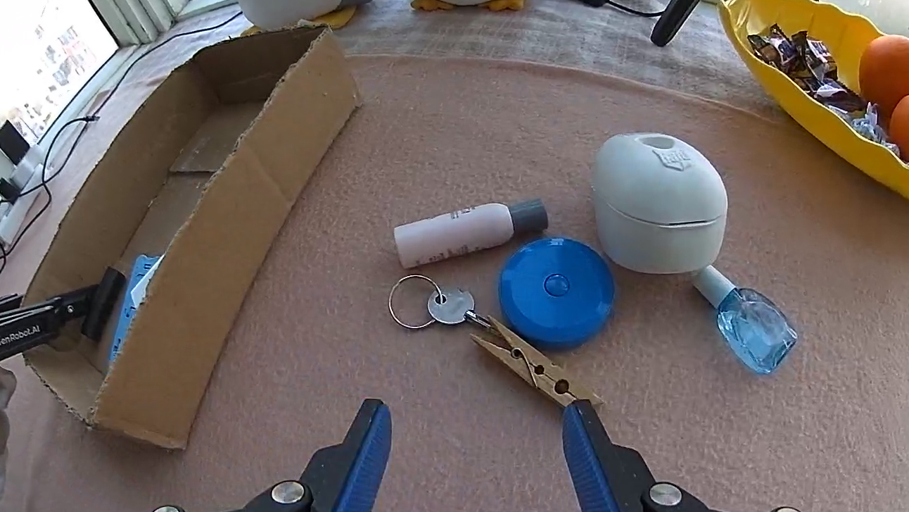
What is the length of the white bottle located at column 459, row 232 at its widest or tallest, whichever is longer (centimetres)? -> ~7.0 centimetres
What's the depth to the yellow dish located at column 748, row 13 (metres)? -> ~0.224 metres
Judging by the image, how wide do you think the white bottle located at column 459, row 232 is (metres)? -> ~0.020 metres
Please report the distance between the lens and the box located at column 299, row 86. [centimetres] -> ~20.4 centimetres
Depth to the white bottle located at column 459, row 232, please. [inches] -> ~7.7 inches
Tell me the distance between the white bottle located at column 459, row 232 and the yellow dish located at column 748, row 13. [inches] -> ~11.1 inches
